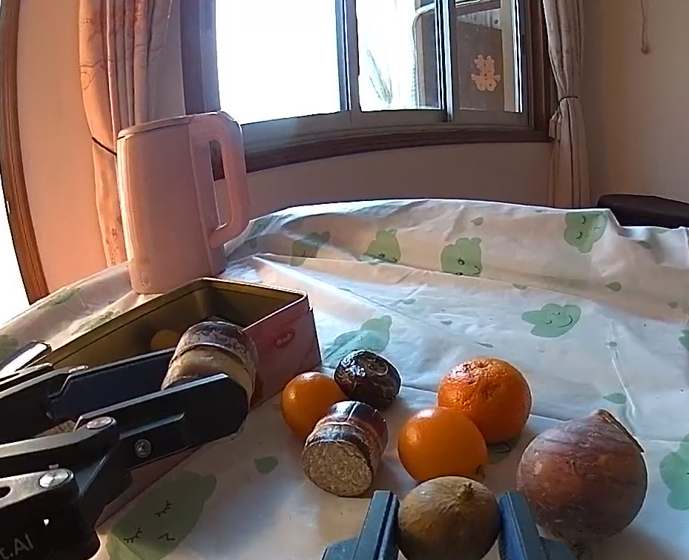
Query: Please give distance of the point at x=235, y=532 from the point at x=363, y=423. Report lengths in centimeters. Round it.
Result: Straight line: 7 cm.
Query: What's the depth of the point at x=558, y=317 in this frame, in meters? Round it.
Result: It's roughly 0.32 m from the lens.
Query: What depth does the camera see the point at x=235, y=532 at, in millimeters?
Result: Looks like 171 mm.
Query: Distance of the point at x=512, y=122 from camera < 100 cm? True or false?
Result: False.
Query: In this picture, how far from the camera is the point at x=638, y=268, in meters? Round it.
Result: It's roughly 0.33 m from the lens.
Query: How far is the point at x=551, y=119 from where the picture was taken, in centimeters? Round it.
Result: Looks like 213 cm.
